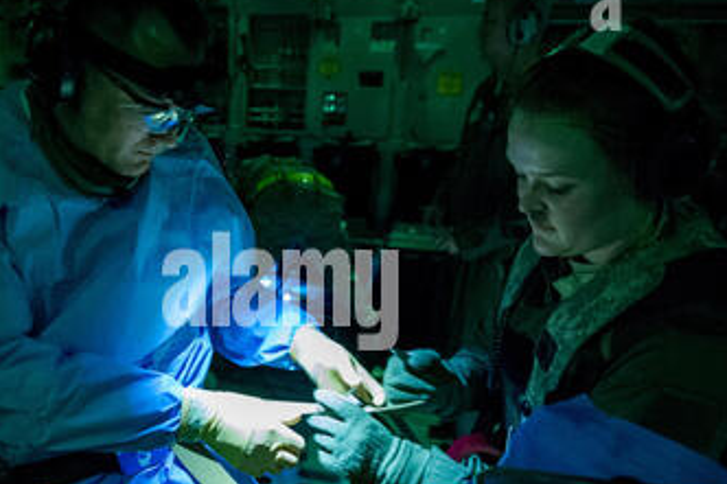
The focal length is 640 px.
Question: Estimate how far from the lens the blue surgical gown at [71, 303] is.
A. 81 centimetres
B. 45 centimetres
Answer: A

